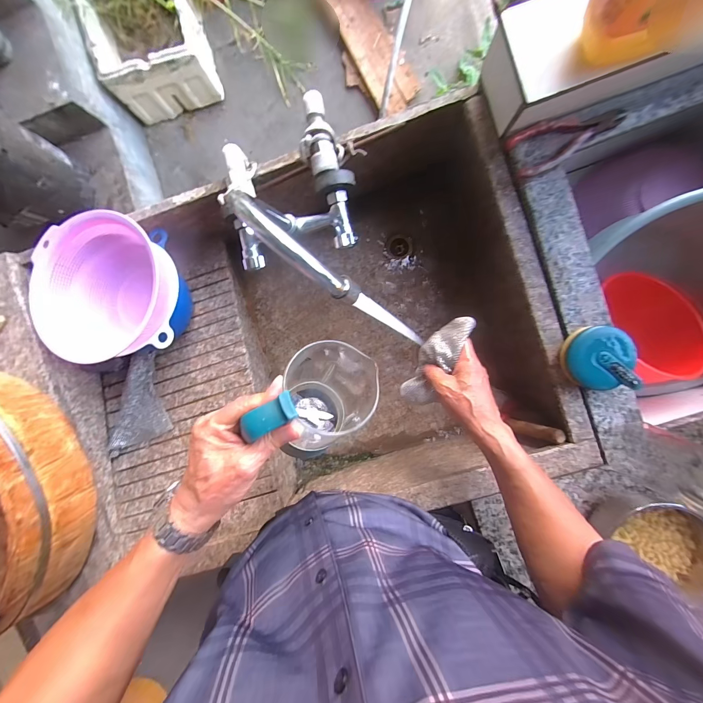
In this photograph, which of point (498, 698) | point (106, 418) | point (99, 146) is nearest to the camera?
point (498, 698)

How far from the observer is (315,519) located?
35.4 centimetres

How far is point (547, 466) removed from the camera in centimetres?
46.6

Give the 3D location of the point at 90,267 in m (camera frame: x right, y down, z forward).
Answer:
(-0.454, -0.146, 0.548)

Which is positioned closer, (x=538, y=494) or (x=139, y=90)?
(x=538, y=494)

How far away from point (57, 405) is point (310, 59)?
1.44 meters

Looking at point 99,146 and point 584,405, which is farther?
point 99,146

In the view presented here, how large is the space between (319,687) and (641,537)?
18.79 inches

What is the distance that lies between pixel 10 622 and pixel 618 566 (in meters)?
0.73

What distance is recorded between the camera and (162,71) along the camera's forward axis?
1099 mm

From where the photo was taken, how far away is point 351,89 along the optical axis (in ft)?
4.03

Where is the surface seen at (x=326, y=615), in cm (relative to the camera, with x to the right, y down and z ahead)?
(-1.9, 20.2, 24.0)

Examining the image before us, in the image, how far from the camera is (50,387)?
0.53 meters

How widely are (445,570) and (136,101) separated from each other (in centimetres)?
166.3

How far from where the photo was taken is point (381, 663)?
19.9 centimetres

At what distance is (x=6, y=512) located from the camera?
39.9 cm

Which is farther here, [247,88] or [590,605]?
[247,88]

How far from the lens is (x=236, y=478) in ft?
0.89

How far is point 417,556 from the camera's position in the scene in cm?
30.8

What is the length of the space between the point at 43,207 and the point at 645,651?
148.7 centimetres

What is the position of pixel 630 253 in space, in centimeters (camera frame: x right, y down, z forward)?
(57.8, -20.4, 65.3)

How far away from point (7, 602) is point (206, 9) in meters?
1.83

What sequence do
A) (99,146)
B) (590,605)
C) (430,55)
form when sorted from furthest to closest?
(430,55), (99,146), (590,605)
